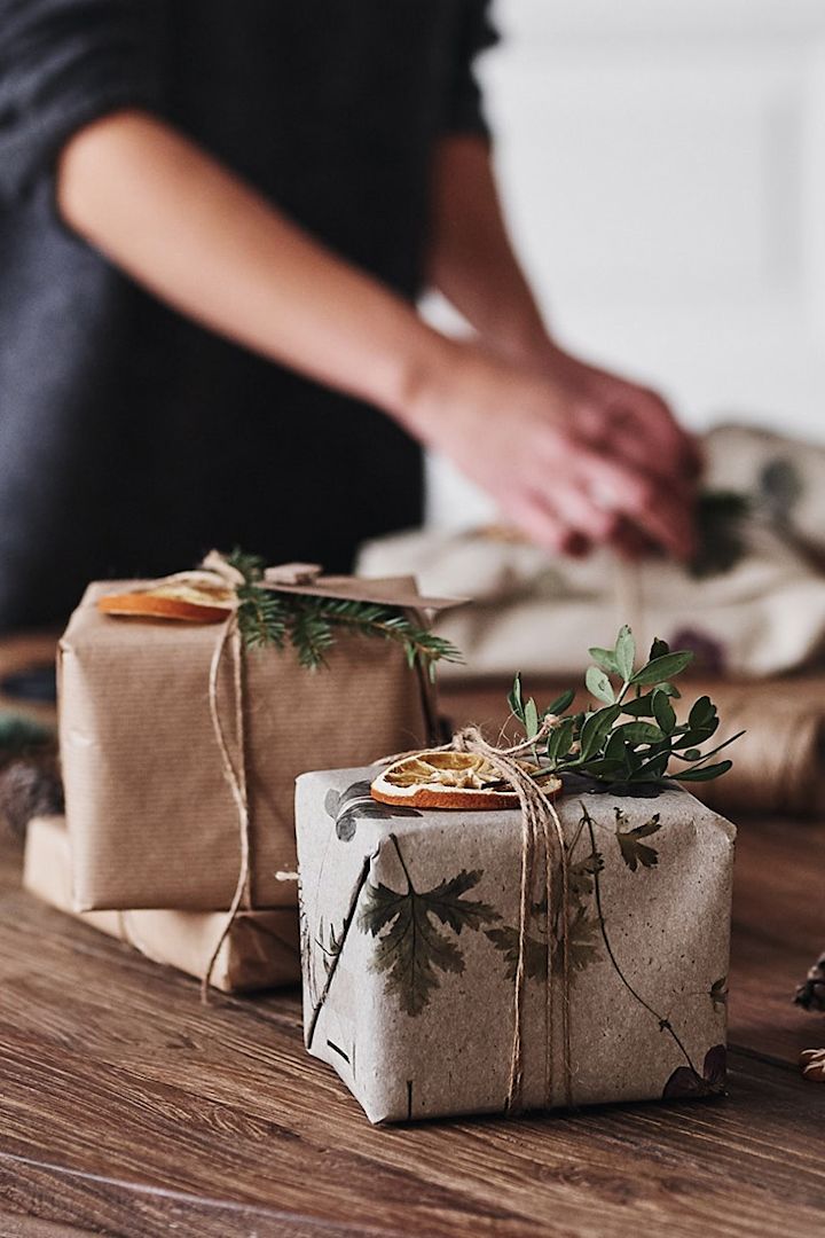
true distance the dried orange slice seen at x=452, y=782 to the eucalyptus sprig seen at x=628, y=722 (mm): 77
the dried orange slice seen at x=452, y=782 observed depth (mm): 834
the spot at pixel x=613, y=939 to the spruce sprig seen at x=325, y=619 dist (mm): 192
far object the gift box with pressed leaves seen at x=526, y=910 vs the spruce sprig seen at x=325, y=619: spruce sprig
